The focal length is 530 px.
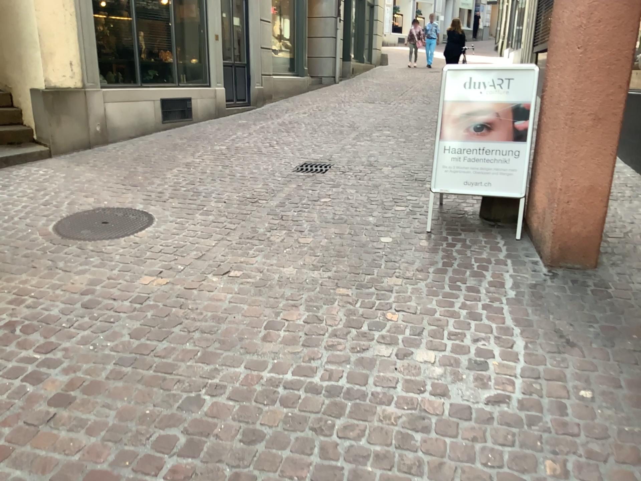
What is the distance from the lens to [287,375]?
7.52ft

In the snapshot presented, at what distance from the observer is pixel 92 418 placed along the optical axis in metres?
2.06

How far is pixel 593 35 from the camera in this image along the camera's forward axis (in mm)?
2850

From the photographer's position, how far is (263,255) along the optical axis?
354 centimetres

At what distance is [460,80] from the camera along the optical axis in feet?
12.0

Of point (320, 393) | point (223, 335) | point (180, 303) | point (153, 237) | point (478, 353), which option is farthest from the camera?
point (153, 237)

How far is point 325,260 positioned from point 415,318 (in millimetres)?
891

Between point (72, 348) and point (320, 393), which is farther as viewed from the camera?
point (72, 348)

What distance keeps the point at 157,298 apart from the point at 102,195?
2.17 m

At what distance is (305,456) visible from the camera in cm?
186

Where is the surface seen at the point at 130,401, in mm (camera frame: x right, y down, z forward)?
(-753, 651, 2160)

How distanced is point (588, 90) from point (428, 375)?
1.85 meters

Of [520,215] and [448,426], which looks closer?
[448,426]

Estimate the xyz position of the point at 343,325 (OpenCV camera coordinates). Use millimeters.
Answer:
(140, 425, 2660)

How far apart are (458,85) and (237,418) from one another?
2.73 metres

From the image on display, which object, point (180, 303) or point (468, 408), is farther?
point (180, 303)

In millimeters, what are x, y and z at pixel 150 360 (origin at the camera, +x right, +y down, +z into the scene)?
(-754, 549, 2428)

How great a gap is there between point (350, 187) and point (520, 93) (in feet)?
5.84

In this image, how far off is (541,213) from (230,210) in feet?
7.84

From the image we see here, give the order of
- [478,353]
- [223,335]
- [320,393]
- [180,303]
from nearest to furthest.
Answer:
1. [320,393]
2. [478,353]
3. [223,335]
4. [180,303]

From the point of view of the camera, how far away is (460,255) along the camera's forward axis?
11.2 feet

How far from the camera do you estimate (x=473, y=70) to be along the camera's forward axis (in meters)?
3.68

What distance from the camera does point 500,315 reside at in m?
2.69
